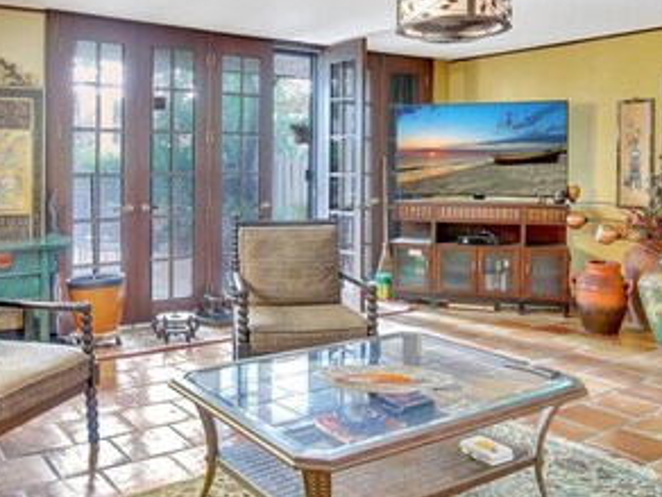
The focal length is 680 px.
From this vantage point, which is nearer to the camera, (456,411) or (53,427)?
(456,411)

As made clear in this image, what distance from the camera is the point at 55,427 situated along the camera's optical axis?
10.0 ft

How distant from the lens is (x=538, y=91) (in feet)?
20.4

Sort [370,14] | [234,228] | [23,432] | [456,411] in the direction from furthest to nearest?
[370,14]
[234,228]
[23,432]
[456,411]

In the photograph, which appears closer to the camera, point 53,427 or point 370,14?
point 53,427

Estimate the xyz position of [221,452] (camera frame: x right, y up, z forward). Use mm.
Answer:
(-387, -687, 2354)

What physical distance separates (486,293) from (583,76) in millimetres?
1999

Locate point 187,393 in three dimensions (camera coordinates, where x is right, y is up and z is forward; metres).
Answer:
(-0.49, -0.48, 2.26)

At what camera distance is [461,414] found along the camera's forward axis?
2197 mm

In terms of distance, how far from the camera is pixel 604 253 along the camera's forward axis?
5.94 metres

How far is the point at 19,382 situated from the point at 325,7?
3.14 m

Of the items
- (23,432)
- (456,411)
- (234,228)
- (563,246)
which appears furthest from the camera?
(563,246)

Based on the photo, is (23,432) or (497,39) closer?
(23,432)

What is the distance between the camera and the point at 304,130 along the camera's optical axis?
19.4ft

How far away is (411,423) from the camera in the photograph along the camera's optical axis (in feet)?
7.04

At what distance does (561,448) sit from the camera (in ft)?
10.3

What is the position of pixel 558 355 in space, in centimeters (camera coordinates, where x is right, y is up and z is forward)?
(142, -66, 466)

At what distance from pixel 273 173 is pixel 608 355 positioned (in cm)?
277

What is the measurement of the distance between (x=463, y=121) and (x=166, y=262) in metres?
2.78

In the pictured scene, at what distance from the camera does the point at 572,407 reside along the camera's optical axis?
12.0ft

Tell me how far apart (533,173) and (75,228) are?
3686 mm

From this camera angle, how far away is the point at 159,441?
2.98 m

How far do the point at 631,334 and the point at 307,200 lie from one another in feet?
8.73
